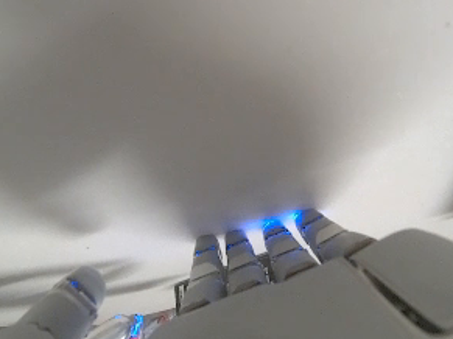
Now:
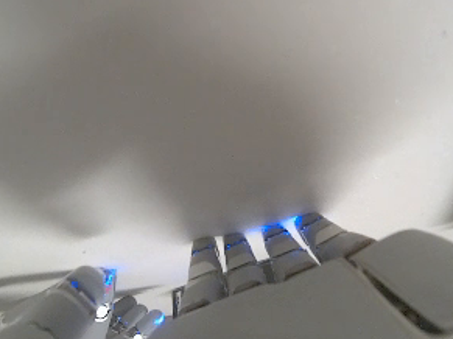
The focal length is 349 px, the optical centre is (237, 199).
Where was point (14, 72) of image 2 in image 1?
[10, 73]
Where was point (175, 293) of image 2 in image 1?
[178, 287]
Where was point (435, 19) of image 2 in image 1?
[438, 11]
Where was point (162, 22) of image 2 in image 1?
[161, 19]
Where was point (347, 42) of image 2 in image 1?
[349, 36]
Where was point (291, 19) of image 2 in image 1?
[293, 14]
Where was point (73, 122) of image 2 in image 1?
[71, 122]
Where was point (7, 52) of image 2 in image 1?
[1, 52]
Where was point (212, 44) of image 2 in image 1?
[212, 41]
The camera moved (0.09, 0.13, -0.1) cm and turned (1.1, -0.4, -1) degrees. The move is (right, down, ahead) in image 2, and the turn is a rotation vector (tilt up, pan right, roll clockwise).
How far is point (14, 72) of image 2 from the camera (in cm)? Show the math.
In image 1: (10, 73)
Lens distortion: small, but non-square pixels can throw off triangulation
Depth: about 6.8 cm
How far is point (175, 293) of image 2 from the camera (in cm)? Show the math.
In image 1: (178, 287)
Lens distortion: small, but non-square pixels can throw off triangulation
Depth: about 34.8 cm
